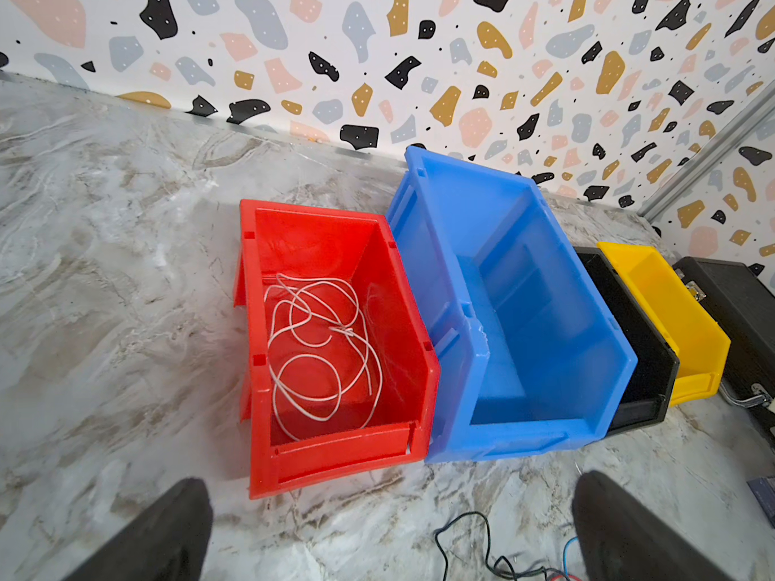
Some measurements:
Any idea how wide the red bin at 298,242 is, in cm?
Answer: 11.7
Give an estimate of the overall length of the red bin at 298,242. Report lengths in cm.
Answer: 18.0
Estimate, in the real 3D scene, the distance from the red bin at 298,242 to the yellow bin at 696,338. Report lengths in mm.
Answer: 475
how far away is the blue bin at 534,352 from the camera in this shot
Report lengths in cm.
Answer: 36.6
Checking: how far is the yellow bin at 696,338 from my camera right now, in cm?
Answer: 45.4
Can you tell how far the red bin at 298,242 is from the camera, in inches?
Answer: 12.3
